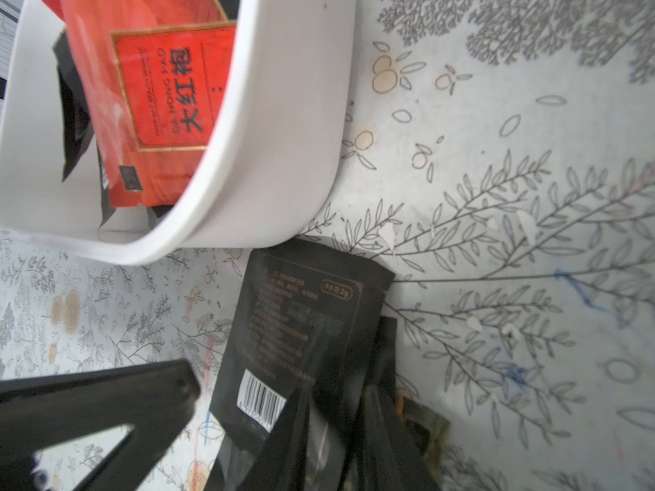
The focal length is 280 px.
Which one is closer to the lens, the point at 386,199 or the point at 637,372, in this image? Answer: the point at 637,372
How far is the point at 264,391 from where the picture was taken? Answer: 0.116 m
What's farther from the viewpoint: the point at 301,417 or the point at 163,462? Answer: the point at 163,462
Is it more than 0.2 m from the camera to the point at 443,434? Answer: no
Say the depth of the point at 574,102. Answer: 0.080 m
